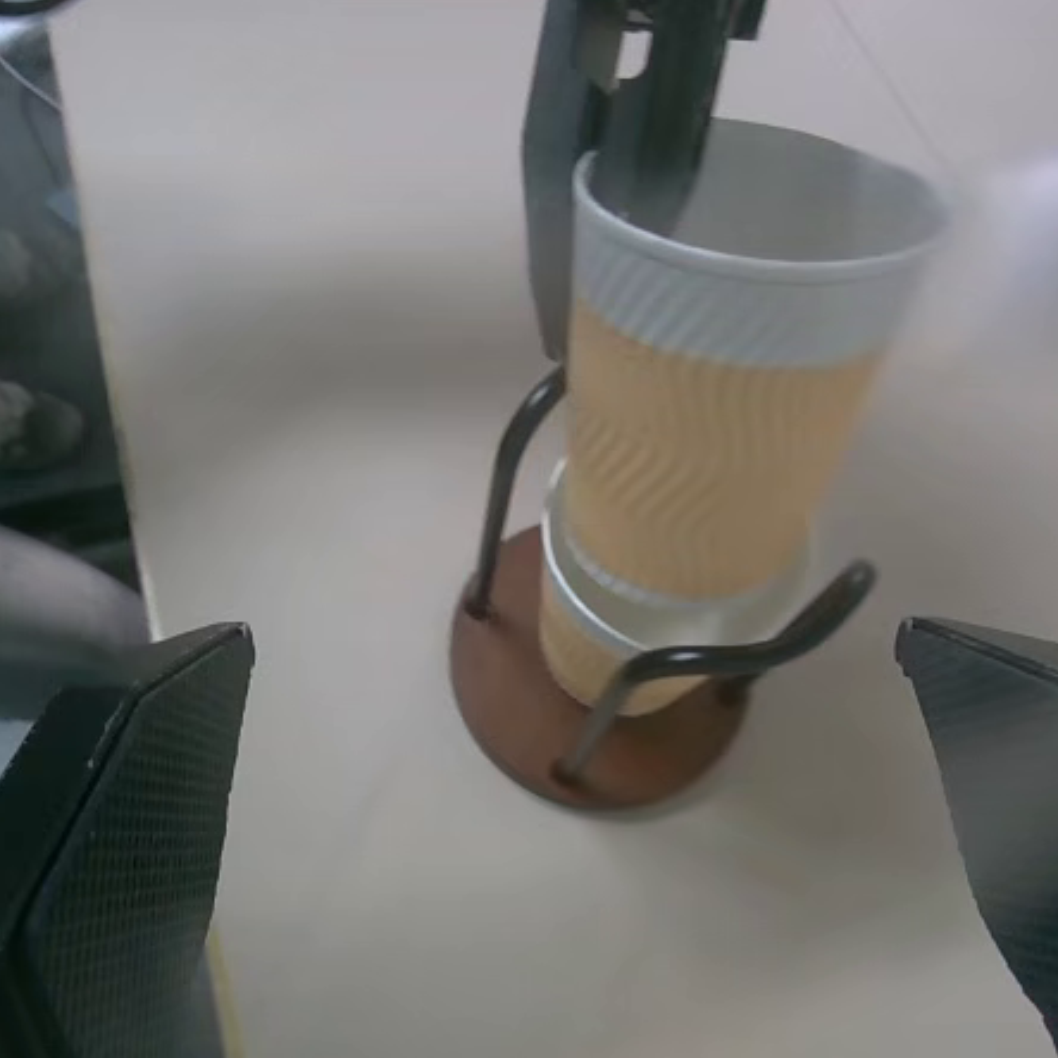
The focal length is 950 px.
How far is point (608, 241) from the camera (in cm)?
16.1
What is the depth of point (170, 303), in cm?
37.7
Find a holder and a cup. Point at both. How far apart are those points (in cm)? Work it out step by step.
Holder: at (582, 756), depth: about 29.3 cm
Cup: at (730, 339), depth: about 15.8 cm
Gap in the image plane: about 9.8 cm
Depth gap = 29.3 - 15.8 = 13.5 cm
Total distance = sqrt(gap in the image plane^2 + depth gap^2) = sqrt(9.8^2 + 13.5^2) = 16.7 cm
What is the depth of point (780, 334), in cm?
15.5
